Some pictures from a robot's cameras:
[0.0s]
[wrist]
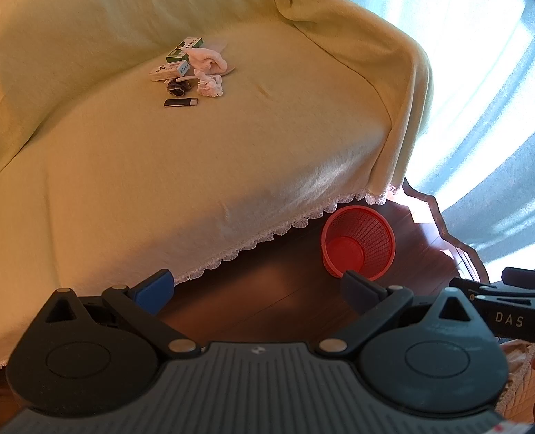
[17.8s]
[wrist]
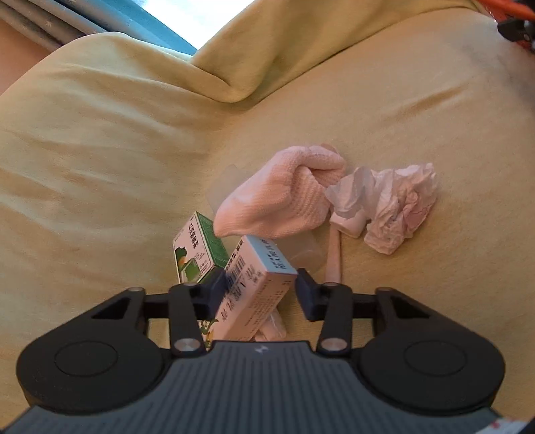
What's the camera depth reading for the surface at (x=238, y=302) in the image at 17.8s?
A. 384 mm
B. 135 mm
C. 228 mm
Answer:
B. 135 mm
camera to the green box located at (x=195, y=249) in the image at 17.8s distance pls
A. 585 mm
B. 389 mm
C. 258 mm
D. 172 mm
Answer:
C. 258 mm
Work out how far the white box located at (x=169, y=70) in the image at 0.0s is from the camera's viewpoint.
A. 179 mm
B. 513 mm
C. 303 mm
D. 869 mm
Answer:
B. 513 mm
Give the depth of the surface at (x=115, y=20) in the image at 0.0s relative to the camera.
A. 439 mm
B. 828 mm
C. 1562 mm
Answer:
A. 439 mm
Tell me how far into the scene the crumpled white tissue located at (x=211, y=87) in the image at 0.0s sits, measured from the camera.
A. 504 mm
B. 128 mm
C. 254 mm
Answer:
A. 504 mm
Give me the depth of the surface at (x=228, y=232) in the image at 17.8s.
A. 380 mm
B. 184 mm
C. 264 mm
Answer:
B. 184 mm
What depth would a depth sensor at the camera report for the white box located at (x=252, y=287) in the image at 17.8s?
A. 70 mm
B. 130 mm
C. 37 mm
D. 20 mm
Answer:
B. 130 mm
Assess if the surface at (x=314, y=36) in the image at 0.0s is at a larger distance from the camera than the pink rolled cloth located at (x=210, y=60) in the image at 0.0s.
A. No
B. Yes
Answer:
B. Yes
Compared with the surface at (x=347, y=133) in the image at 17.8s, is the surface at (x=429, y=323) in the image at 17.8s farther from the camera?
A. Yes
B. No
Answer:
B. No
